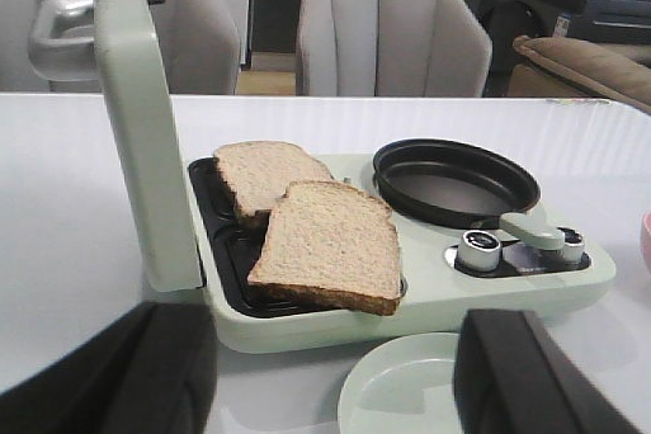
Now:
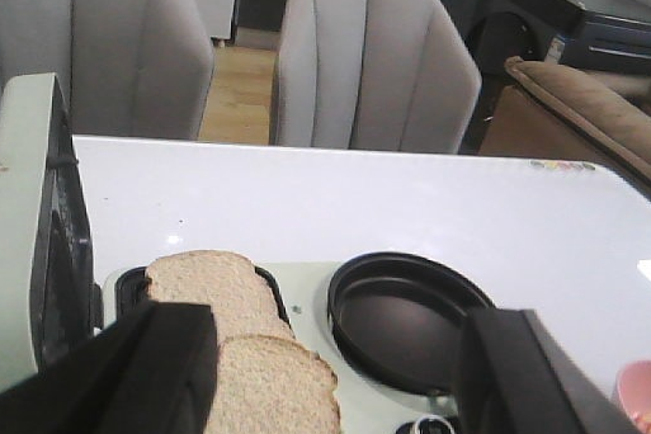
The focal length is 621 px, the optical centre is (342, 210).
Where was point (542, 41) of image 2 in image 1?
[548, 22]
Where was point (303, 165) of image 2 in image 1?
[335, 107]
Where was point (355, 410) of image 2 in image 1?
[409, 238]
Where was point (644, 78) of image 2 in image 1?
[650, 46]
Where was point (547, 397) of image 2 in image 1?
on the gripper
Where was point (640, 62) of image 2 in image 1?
[645, 33]
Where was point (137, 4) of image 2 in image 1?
out of view
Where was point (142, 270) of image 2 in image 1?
[208, 159]
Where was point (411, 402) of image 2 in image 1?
[458, 234]
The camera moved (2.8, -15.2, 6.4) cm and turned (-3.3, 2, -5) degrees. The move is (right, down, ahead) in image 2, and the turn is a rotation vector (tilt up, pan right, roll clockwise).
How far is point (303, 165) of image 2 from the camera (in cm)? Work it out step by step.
Match in image 1: (335, 107)
Lens distortion: small
With the camera's turn undone = (335, 107) rotated by (3.3, -2, 5) degrees = (324, 69)
Parallax in y = 69 - 165 = -96 px
Pixels from centre = 69 - 210 = -141 px
Depth = (focal length * move down - pixels from centre * move ahead) / parallax = (621 * (-15.2) - (-141) * 6.4) / (-96) = (-9439.2 - (-902.4)) / (-96) = -8536.8 / (-96) = 88.9 cm
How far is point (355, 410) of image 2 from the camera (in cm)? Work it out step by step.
Match in image 1: (409, 238)
Lens distortion: small
With the camera's turn undone = (409, 238) rotated by (3.3, -2, 5) degrees = (386, 207)
Parallax in y = 207 - 410 = -203 px
Pixels from centre = 207 - 210 = -3 px
Depth = (focal length * move down - pixels from centre * move ahead) / parallax = (621 * (-15.2) - (-3) * 6.4) / (-203) = (-9439.2 - (-19.2)) / (-203) = -9420 / (-203) = 46.4 cm
